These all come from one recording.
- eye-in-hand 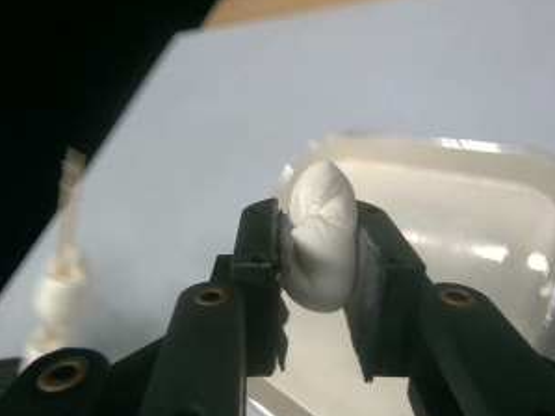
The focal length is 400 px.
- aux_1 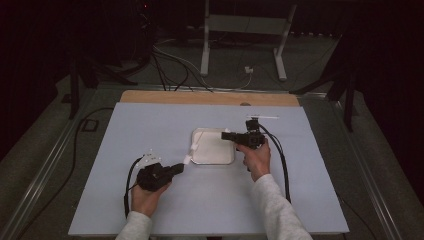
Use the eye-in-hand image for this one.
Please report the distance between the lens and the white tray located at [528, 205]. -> approx. 17.5 cm
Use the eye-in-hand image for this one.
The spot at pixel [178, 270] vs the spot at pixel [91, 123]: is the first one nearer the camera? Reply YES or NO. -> YES
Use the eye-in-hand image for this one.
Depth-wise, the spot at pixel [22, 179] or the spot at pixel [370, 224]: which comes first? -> the spot at pixel [370, 224]
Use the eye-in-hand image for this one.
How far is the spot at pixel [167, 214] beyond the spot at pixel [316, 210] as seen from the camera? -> approx. 24.2 cm
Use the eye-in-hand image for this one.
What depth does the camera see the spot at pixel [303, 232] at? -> approx. 9.1 cm
